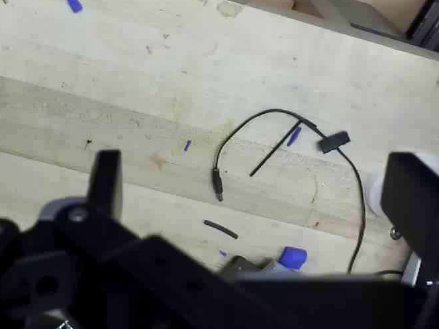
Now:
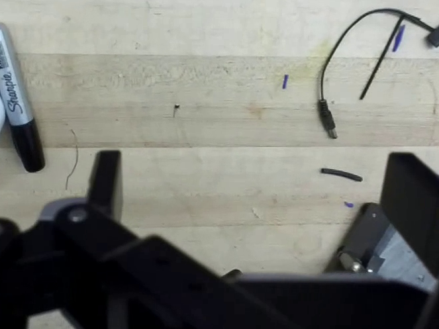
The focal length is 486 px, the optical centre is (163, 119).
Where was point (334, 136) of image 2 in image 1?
[221, 198]
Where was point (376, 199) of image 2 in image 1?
[248, 255]
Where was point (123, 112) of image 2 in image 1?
[42, 134]
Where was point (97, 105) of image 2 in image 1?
[20, 123]
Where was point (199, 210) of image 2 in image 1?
hidden
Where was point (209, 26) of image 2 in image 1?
[129, 85]
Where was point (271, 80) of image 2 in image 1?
[175, 141]
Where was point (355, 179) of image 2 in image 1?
[232, 236]
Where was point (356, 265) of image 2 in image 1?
hidden
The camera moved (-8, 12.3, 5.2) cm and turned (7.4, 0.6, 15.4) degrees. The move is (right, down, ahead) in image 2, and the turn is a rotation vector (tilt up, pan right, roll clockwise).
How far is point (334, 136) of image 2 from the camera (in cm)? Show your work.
Same point in image 1: (221, 198)
Lens distortion: small
With the camera's turn undone = (221, 198) rotated by (-7.4, -0.6, -15.4) degrees = (245, 245)
Shift in y = 245 - 136 = 109 px
Pixels from centre = 245 - 119 = 126 px
Depth = (focal length * move down - pixels from centre * move ahead) / shift = (486 * 12.3 - 126 * 5.2) / 109 = (5977.8 - 655.2) / 109 = 5322.6 / 109 = 48.8 cm
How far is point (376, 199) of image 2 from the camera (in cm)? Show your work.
Same point in image 1: (248, 255)
Lens distortion: small
With the camera's turn undone = (248, 255) rotated by (-7.4, -0.6, -15.4) degrees = (289, 296)
Shift in y = 296 - 199 = 97 px
Pixels from centre = 296 - 119 = 177 px
Depth = (focal length * move down - pixels from centre * move ahead) / shift = (486 * 12.3 - 177 * 5.2) / 97 = (5977.8 - 920.4) / 97 = 5057.4 / 97 = 52.1 cm
